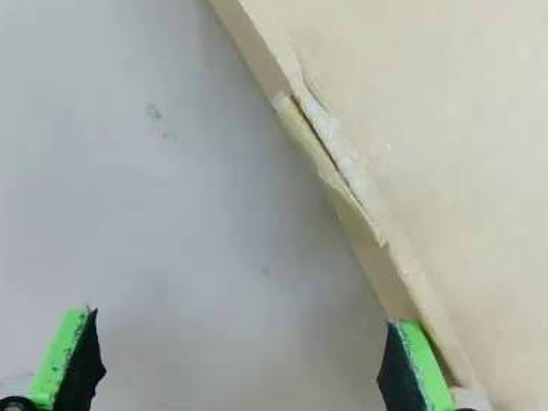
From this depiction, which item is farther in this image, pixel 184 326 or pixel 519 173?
pixel 184 326

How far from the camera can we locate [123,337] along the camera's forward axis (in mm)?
238

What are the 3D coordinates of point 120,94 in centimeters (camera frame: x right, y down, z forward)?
(-7.4, -5.4, 24.7)

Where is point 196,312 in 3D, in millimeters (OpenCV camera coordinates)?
(-35, 49, 239)

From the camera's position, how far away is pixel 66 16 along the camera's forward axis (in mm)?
251

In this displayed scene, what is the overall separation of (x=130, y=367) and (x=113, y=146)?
10.6 cm

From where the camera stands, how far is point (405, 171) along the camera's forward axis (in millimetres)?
143

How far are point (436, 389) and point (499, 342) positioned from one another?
0.039m

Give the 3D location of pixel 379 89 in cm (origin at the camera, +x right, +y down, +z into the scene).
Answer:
(3.0, -3.2, 14.6)

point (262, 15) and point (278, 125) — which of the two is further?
point (278, 125)

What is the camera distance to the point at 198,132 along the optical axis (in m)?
0.245

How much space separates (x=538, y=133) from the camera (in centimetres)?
14.1

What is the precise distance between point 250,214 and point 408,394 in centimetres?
13.6

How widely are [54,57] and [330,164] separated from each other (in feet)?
0.581

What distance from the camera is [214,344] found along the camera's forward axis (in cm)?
23.7

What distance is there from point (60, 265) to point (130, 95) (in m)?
0.090

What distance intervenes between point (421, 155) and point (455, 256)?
29 mm

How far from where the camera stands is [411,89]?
14.6 centimetres

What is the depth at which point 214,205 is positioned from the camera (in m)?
0.242

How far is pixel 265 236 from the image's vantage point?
24.0 centimetres

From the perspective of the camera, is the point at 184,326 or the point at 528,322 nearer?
the point at 528,322
